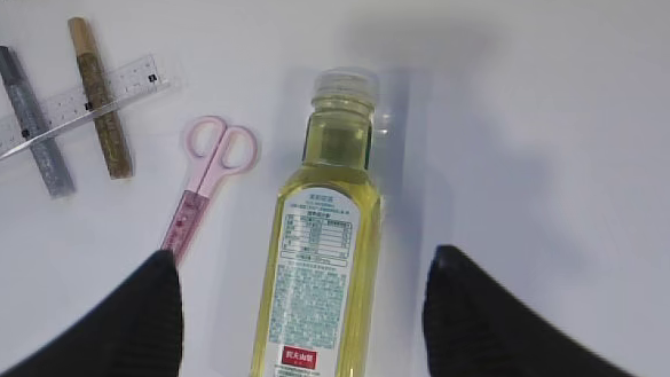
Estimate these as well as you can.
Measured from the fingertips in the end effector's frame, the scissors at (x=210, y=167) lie 6cm left, 10cm down and 25cm forward.
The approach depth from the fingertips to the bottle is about 12cm.
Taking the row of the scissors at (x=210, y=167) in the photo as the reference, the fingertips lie below it.
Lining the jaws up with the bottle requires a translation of 1cm right and 15cm down.
